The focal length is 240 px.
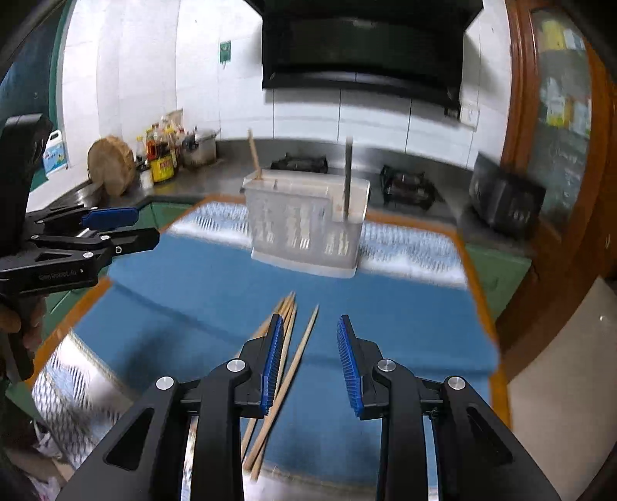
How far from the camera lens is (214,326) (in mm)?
305

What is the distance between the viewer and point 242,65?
86.6 centimetres

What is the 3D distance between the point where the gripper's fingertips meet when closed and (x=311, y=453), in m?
0.170

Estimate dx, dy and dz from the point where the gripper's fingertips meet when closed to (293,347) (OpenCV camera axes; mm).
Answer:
(-18, 71, 157)

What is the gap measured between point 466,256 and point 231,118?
1.240 meters

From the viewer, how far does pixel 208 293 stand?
0.355 meters

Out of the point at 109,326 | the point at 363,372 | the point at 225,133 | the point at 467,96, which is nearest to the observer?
the point at 363,372

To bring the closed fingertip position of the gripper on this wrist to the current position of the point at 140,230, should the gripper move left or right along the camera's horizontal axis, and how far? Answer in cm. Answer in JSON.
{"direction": "left", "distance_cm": 12.6}

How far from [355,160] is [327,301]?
900 millimetres

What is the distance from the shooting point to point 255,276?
1.293ft

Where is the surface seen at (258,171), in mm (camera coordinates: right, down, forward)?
(-83, -156, 382)

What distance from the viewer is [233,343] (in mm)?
294

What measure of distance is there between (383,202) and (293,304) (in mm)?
543

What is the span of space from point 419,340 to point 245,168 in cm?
101.5

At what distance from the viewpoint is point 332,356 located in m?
0.273

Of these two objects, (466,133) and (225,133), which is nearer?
(466,133)

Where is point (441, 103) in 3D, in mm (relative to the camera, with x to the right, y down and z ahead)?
(579, -687, 732)

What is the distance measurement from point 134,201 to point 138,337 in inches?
30.48

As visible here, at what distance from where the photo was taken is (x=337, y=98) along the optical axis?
90.4 centimetres

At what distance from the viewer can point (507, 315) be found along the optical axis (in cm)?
69.7

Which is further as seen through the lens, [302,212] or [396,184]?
[396,184]

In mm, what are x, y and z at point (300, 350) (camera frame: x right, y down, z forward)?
(-8, 107, 277)

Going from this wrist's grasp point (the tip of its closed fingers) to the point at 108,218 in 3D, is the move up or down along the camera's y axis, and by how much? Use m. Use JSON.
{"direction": "up", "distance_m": 0.077}

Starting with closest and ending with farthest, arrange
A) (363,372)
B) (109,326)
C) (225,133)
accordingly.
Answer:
(363,372) → (109,326) → (225,133)

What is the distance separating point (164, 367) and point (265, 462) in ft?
0.588

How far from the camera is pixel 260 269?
0.409 metres

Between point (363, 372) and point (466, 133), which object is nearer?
point (363, 372)
